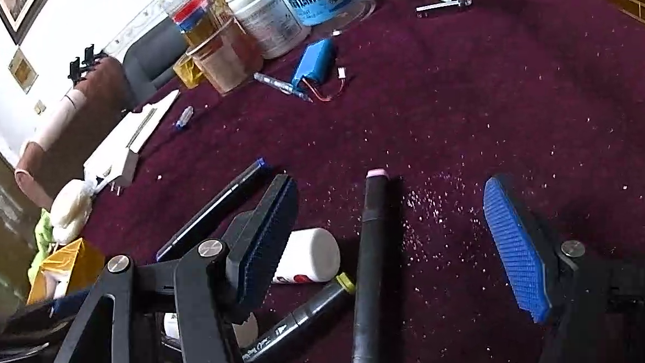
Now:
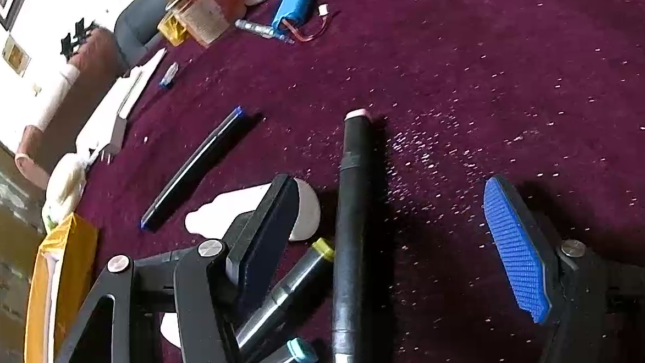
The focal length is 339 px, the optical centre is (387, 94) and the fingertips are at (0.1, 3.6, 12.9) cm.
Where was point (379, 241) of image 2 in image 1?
[394, 285]
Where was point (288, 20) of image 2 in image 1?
[307, 79]
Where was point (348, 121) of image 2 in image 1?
[369, 179]
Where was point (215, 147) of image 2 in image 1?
[236, 194]
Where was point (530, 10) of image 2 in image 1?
[528, 84]
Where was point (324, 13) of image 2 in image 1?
[342, 76]
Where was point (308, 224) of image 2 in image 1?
[329, 268]
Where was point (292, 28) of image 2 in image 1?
[312, 87]
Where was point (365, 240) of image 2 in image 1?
[382, 284]
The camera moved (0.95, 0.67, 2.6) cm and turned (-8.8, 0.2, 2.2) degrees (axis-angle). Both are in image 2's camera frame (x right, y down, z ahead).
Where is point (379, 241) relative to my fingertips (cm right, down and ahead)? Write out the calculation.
In image 1: (394, 285)
Lens distortion: too large to triangulate
Depth ≈ 14.2 cm
Right of the camera ≈ -0.4 cm
Down from the camera ≈ 6.6 cm
Offset = (right, down, depth) - fingertips = (-0.4, 6.6, 14.2) - (0.1, 3.6, 12.9) = (-0.5, 3.0, 1.3) cm
If I closed now, would that point be between the fingertips? no
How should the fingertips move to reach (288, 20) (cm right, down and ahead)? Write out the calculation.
In image 1: (307, 79)
Lens distortion: too large to triangulate
Depth ≈ 30.2 cm
Right of the camera ≈ -9.3 cm
Down from the camera ≈ -7.0 cm
Offset = (right, down, depth) - fingertips = (-9.3, -7.0, 30.2) - (0.1, 3.6, 12.9) = (-9.4, -10.6, 17.3) cm
If I closed now, would that point be between the fingertips? no
